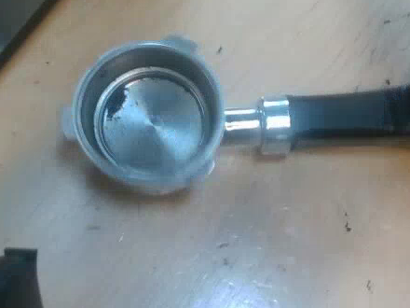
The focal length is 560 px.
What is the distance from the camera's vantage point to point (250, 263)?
0.24 m

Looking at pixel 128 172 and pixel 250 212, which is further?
pixel 250 212

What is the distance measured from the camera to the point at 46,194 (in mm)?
245

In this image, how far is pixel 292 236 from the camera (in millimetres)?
248

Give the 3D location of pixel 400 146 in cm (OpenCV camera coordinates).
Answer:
(9.2, -0.3, 26.6)

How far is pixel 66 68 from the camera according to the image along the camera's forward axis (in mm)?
268

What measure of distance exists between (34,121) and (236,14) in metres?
0.11

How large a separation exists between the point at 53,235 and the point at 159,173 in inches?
2.17

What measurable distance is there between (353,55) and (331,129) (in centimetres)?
5.9

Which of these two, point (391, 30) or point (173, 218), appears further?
point (391, 30)

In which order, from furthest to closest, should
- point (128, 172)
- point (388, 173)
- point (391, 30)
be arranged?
point (391, 30) > point (388, 173) > point (128, 172)

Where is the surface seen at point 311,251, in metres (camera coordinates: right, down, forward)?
(0.047, 0.043, 0.246)

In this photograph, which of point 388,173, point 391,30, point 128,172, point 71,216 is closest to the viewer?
point 128,172

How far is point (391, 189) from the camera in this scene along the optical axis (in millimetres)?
261

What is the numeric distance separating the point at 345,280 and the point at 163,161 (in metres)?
0.09

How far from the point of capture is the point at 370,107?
0.25m

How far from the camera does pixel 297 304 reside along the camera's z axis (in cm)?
23.7

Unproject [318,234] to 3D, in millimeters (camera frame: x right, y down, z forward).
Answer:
(51, 35, 249)

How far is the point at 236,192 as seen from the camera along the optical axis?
9.96 inches

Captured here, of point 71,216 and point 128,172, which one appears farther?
point 71,216

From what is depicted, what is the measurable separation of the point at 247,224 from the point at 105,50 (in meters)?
0.11

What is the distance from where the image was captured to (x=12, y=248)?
0.770 ft
